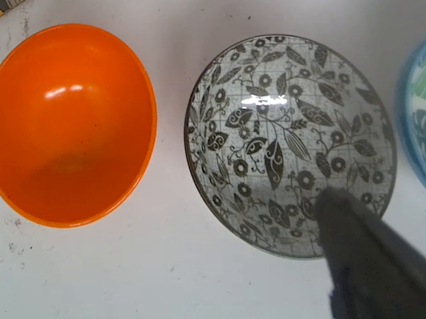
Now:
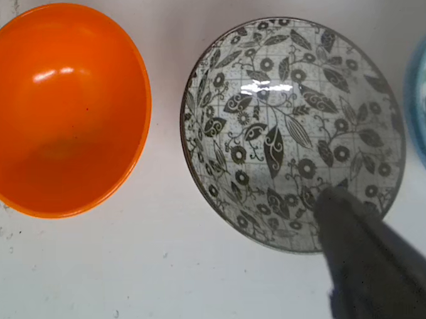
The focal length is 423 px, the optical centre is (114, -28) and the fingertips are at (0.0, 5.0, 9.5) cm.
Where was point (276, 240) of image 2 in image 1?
[278, 247]
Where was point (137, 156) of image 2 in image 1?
[143, 167]
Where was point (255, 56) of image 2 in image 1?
[254, 73]
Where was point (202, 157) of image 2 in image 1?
[206, 169]
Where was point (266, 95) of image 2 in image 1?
[265, 110]
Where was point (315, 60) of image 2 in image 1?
[310, 75]
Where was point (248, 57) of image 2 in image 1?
[247, 74]
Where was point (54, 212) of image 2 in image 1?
[65, 222]
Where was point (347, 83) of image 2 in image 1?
[340, 96]
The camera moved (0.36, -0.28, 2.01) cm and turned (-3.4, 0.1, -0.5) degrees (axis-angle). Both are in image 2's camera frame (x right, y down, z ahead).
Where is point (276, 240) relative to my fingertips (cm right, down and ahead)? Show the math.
In image 1: (278, 247)
Lens distortion: small
With the camera's turn undone = (278, 247) rotated by (3.4, -0.1, 0.5) degrees = (269, 214)
Shift in y = 214 - 240 = -26 px
Pixels from centre = 214 - (-28) = 242 px
Depth = (focal length * move down - pixels from centre * move ahead) / shift = (423 * (-0.28) - 242 * 2.01) / (-26) = (-118.44 - 486.42) / (-26) = -604.86 / (-26) = 23.3 cm
Right of the camera: about 8.9 cm
Down from the camera: about 13.9 cm
From the fingertips = (right, down, depth) - fingertips = (8.9, 13.9, 23.3) - (0.0, 5.0, 9.5) = (8.9, 8.9, 13.8) cm
Between the fingers? no
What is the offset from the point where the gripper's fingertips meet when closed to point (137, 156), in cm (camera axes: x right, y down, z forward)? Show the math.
In image 1: (143, 167)
Lens distortion: small, but non-square pixels can throw off triangulation
Estimated depth: about 23.2 cm
Right of the camera: about 1.2 cm
Down from the camera: about 9.4 cm
From the fingertips = (right, down, depth) - fingertips = (1.2, 9.4, 23.2) - (0.0, 5.0, 9.5) = (1.2, 4.4, 13.7) cm
Between the fingers? no
